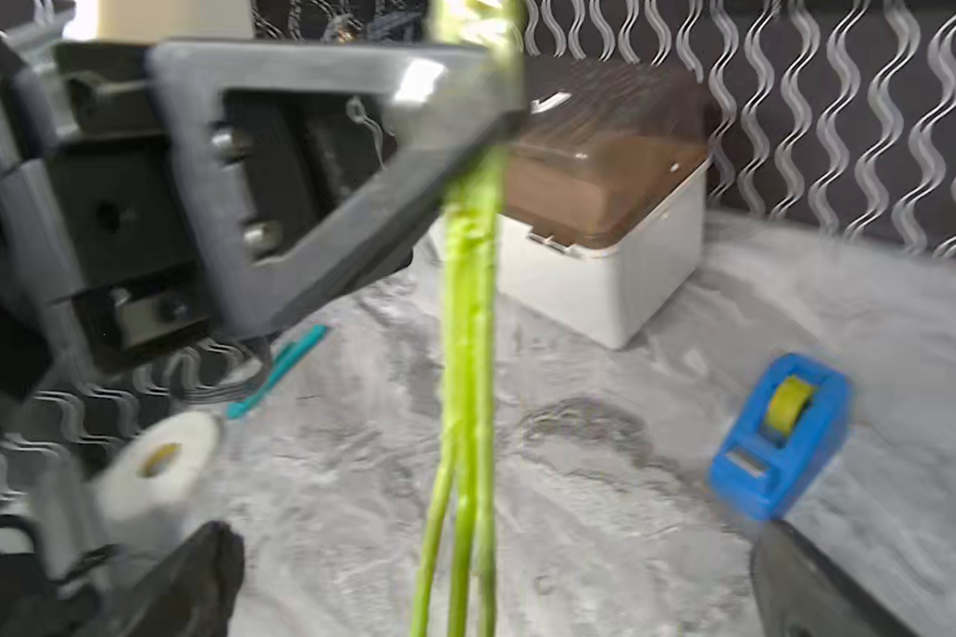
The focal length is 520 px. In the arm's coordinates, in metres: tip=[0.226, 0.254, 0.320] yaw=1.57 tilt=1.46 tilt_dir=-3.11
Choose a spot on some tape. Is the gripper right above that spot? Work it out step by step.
Tape: at (779, 435)
Going straight down, the gripper lands: below the image
Gap right in the image ~ 0.144 m
Gap up in the image ~ 0.209 m
Image right, in the arm's axes = (cos(yaw), sin(yaw)) = (cos(1.57), sin(1.57)) = (0.001, 1.000)
Image up, in the arm's axes = (-sin(yaw), cos(yaw)) = (-1.000, 0.001)
Move = gap right * image right + gap up * image up = 0.144 * (0.001, 1.000) + 0.209 * (-1.000, 0.001) = (-0.209, 0.144) m
Target = tip + move = (0.226, 0.254) + (-0.209, 0.144) = (0.017, 0.398) m
Distance to move = sqrt((-0.209)**2 + 0.144**2) = 0.254 m
Lined up (within 0.02 m)? 0.254 >= 0.02, so no
